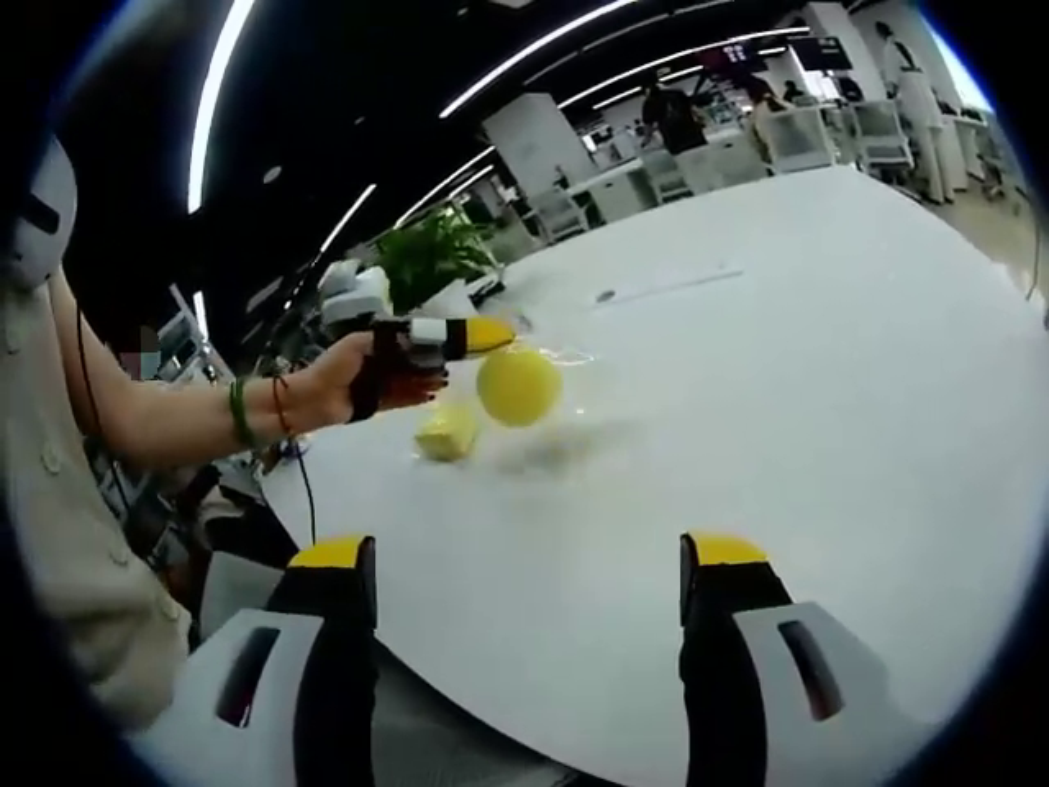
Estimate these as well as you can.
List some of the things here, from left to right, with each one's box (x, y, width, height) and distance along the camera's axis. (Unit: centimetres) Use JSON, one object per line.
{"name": "yellow block", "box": [288, 535, 81, 34], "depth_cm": 8.9}
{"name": "green potted plant", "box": [377, 210, 118, 105], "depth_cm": 76.4}
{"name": "yellow block", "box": [415, 403, 64, 58], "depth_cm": 43.0}
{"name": "yellow block", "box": [465, 316, 51, 38], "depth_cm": 31.9}
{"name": "white office chair", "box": [528, 187, 62, 57], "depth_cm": 330.0}
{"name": "white office chair", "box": [641, 149, 52, 56], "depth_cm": 244.1}
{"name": "yellow block", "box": [687, 531, 82, 35], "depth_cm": 8.5}

